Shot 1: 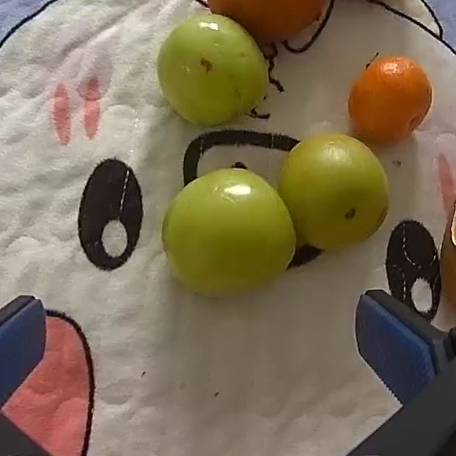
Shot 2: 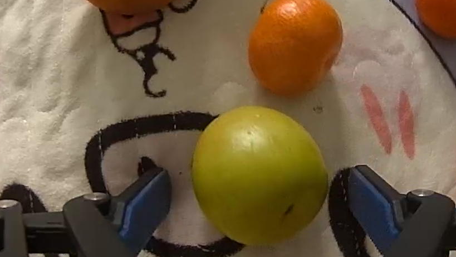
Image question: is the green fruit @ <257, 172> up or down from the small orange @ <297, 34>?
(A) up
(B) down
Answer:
(B)
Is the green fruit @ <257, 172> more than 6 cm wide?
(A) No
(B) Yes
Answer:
(A)
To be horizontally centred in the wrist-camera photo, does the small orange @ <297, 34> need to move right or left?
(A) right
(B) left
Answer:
(B)
